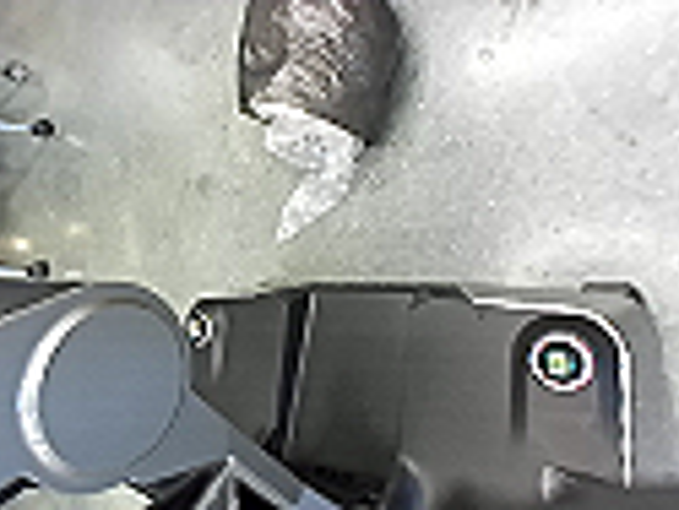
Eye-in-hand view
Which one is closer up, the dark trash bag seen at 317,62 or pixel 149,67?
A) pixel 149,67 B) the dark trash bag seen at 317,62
B)
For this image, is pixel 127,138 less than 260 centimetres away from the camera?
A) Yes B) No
A)
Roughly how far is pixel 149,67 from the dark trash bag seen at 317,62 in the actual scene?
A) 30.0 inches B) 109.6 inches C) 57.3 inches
A)
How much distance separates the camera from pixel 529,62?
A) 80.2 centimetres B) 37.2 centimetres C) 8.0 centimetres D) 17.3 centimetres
A)
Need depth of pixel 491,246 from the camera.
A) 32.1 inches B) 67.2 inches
A)
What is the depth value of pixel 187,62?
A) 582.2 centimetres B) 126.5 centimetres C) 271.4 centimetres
B)
